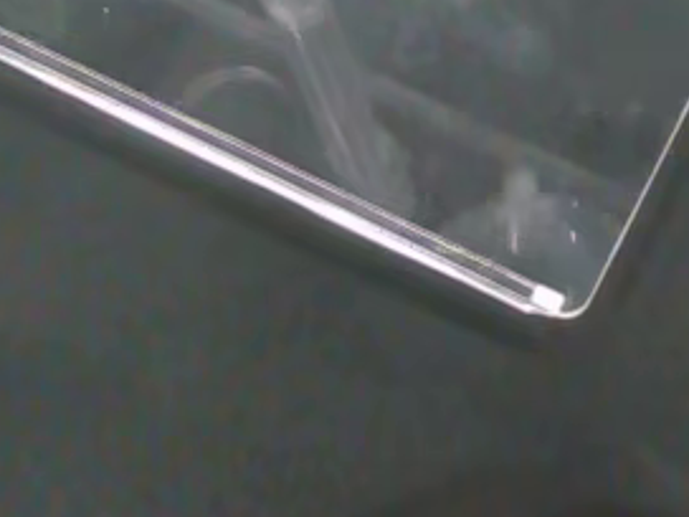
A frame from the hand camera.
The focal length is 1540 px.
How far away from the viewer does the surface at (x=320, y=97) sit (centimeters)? Around 34.9 centimeters.
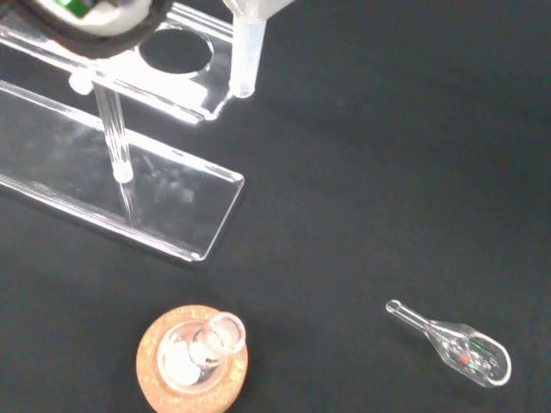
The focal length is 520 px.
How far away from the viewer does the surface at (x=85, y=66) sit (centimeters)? Around 31.2 centimeters.
